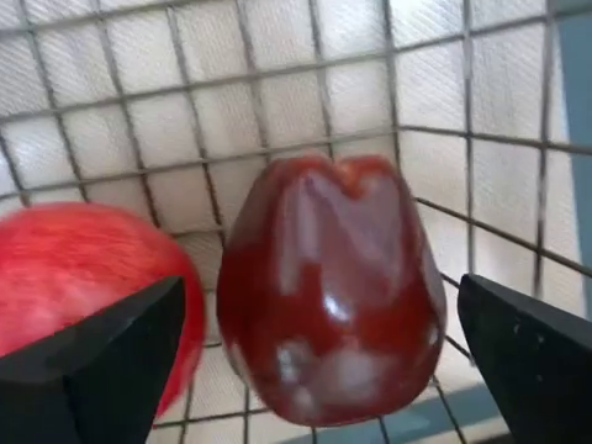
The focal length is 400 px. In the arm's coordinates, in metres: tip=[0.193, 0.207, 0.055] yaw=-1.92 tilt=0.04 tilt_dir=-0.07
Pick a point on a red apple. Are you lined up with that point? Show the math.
Red apple: at (332, 296)
Going straight down, the gripper lands at: (322, 292)
Error right in the picture: about 0.002 m
Error up in the picture: about 0.003 m
Picture right, in the arm's axes = (cos(yaw), sin(yaw)) = (cos(-1.92), sin(-1.92)) = (-0.342, -0.940)
Picture up, in the arm's axes = (-sin(yaw), cos(yaw)) = (0.940, -0.342)
Move = error right * picture right + error up * picture up = 0.002 * (-0.342, -0.940) + 0.003 * (0.940, -0.342) = (0.002, -0.003) m
New position = tip + move = (0.193, 0.207) + (0.002, -0.003) = (0.195, 0.204) m
Distance to move = sqrt(0.002^2 + (-0.003)^2) = 0.004 m
Lined up (within 0.02 m)? 0.004 < 0.02, so yes
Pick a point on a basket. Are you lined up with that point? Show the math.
Basket: at (126, 104)
Going straight down, the gripper lands at: (322, 292)
Error right in the picture: about -0.072 m
Error up in the picture: about 0.047 m
Picture right, in the arm's axes = (cos(yaw), sin(yaw)) = (cos(-1.92), sin(-1.92)) = (-0.342, -0.940)
Picture up, in the arm's axes = (-sin(yaw), cos(yaw)) = (0.940, -0.342)
Move = error right * picture right + error up * picture up = -0.072 * (-0.342, -0.940) + 0.047 * (0.940, -0.342) = (0.069, 0.052) m
New position = tip + move = (0.193, 0.207) + (0.069, 0.052) = (0.262, 0.259) m
Distance to move = sqrt(0.069^2 + 0.052^2) = 0.086 m
Lined up (within 0.02 m)? 0.086 >= 0.02, so no
